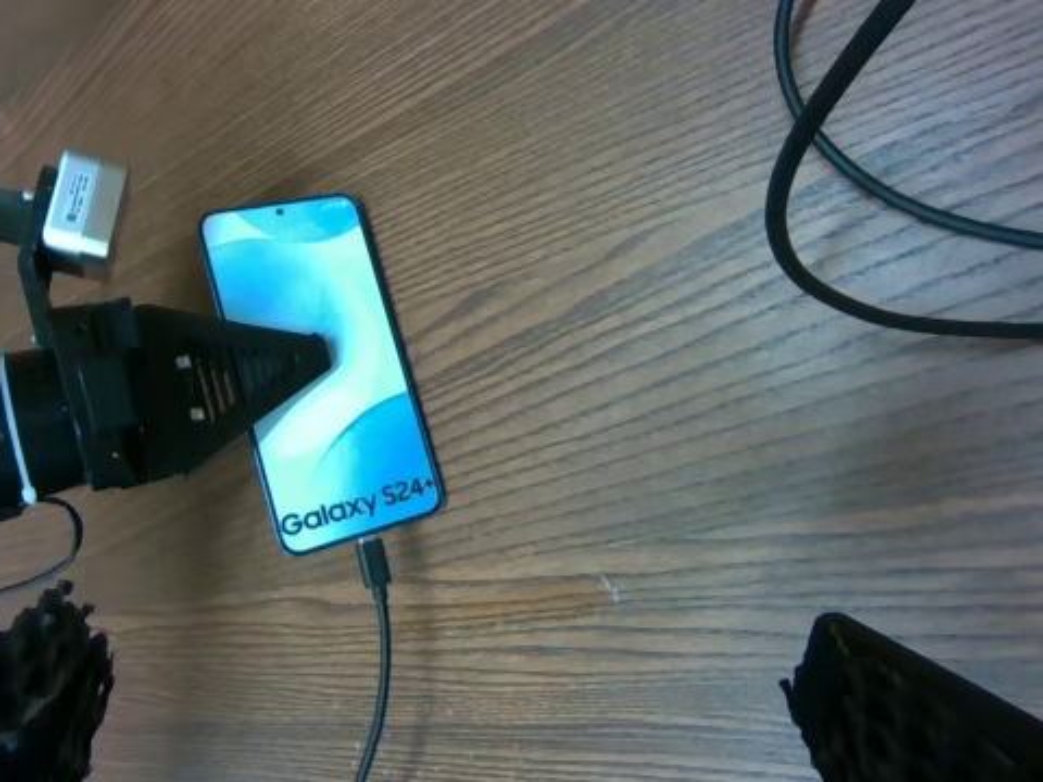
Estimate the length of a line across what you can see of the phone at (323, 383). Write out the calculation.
Physical span ≈ 15.9 cm
Endpoints: (275, 204), (365, 533)
Apparent span = √((365 - 275)² + (533 - 204)²) = 341 px
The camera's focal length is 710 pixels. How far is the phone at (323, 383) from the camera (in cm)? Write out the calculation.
Depth = focal length × physical span / apparent span = 710 × 15.9 / 341 = 33.1 cm
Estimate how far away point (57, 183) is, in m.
0.27
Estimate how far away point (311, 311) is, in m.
0.33
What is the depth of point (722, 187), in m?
0.26
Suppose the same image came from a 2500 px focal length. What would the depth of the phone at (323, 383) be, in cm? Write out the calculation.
Depth = focal length × physical span / apparent span = 2500 × 15.9 / 341 = 116.6 cm
